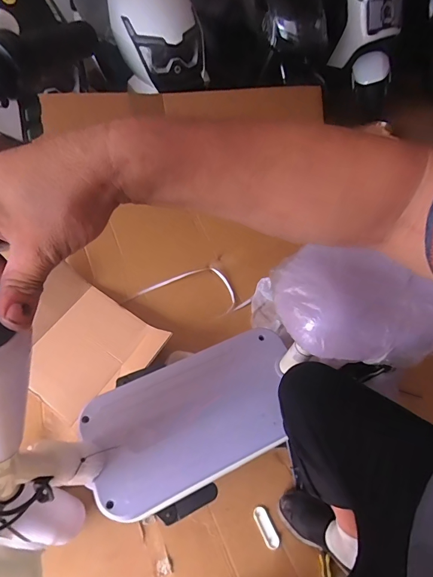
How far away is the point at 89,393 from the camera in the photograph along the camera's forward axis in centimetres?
118.3

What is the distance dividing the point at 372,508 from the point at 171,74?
1860 millimetres

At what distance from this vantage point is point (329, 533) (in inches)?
32.76

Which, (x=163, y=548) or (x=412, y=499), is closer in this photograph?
(x=412, y=499)

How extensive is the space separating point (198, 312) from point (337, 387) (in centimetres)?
82.6

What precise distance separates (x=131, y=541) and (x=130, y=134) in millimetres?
1007

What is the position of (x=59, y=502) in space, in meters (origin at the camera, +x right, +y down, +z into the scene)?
(-0.332, 0.453, 0.757)

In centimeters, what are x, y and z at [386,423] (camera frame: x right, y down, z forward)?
(29.9, 23.8, 62.8)

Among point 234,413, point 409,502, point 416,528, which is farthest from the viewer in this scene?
point 234,413

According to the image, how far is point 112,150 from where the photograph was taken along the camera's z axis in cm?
22.0

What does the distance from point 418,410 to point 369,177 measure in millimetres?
1194

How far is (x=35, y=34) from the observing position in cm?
141.0

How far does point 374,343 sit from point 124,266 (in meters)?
1.13

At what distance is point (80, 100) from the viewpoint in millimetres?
1478

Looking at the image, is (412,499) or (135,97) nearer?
(412,499)

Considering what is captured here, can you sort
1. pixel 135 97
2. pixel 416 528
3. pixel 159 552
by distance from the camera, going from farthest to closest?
pixel 135 97 > pixel 159 552 > pixel 416 528

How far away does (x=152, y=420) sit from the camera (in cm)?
78.6

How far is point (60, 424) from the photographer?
1147 millimetres

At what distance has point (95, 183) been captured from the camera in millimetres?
223

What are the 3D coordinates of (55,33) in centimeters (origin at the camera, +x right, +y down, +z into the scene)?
(-64.8, -103.0, 144.6)

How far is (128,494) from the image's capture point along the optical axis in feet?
2.34

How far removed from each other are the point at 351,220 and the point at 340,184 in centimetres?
3.7

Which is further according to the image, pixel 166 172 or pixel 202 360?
pixel 202 360
